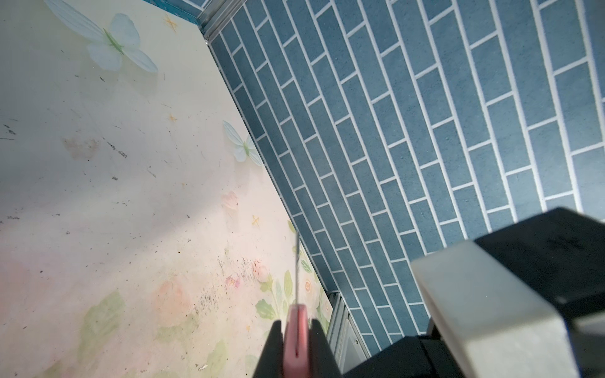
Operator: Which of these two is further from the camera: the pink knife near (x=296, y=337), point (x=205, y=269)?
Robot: point (x=205, y=269)
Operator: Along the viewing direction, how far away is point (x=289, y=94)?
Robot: 497 mm
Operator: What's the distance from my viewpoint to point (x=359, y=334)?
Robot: 653 mm
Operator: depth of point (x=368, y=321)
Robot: 628 mm
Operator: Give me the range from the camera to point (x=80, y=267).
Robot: 197 mm
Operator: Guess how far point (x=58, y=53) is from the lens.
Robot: 234 mm
